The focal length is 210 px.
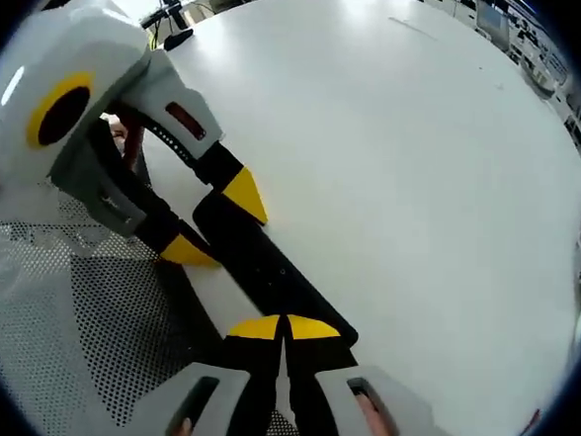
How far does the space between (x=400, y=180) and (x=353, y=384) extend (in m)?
0.150

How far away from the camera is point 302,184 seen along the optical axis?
6.36 inches

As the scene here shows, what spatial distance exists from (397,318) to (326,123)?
17.5cm

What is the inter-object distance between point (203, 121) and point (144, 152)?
0.591ft

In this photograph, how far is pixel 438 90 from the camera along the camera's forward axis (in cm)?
17.9

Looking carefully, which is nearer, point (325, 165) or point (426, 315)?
point (426, 315)

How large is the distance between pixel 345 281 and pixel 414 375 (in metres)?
0.101

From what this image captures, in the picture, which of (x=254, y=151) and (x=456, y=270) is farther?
(x=254, y=151)

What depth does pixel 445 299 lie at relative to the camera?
0.386ft

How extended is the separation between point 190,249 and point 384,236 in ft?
0.443

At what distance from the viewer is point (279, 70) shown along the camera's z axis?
21.6 cm

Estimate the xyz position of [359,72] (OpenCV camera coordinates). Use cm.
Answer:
(8.5, -17.7, 19.9)

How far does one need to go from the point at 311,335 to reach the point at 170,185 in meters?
0.185

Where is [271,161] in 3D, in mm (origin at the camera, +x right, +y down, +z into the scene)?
(-16, -48, 172)

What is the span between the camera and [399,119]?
6.70 inches

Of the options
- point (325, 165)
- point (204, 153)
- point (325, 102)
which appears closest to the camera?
point (204, 153)

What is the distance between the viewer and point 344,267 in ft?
0.453

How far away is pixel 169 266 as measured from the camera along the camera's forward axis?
5.94 inches

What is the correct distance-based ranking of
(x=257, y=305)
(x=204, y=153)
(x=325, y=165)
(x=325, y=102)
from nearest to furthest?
(x=204, y=153), (x=257, y=305), (x=325, y=165), (x=325, y=102)

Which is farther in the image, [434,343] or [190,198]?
[190,198]

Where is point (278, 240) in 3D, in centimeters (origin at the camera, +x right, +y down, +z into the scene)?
(-0.9, 1.7, 15.0)

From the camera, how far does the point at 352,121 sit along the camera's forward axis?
175 millimetres

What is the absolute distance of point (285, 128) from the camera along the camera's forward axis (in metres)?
0.182
